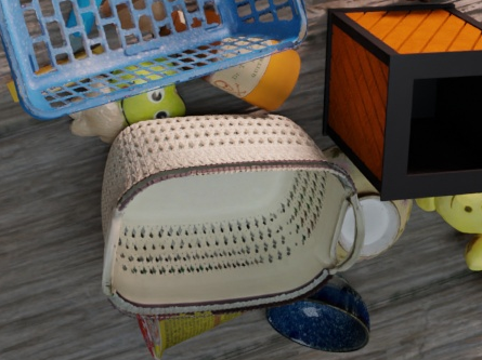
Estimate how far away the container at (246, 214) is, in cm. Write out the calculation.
Opposite edges: (103, 235), (361, 235)
True size ~ 25.0 cm
Apparent size = 361 - 103 = 258 px
Focal length ~ 990 px
Distance from the camera = focal length * true size / apparent size = 990 * 25.0 / 258 = 95.9 cm
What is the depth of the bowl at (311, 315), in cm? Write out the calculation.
Opposite edges: (265, 315), (369, 315)
True size ~ 11.3 cm
Apparent size = 369 - 265 = 104 px
Distance from the camera = focal length * true size / apparent size = 990 * 11.3 / 104 = 107.6 cm
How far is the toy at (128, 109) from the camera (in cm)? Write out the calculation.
Opposite edges: (73, 134), (181, 97)
True size ~ 11.3 cm
Apparent size = sqrt((181 - 73)**2 + (134 - 97)**2) = 114 px
Distance from the camera = focal length * true size / apparent size = 990 * 11.3 / 114 = 98.1 cm
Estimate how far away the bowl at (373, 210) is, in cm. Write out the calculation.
Opposite edges: (340, 150), (340, 256)
True size ~ 11.4 cm
Apparent size = 256 - 150 = 106 px
Distance from the camera = focal length * true size / apparent size = 990 * 11.4 / 106 = 106.5 cm
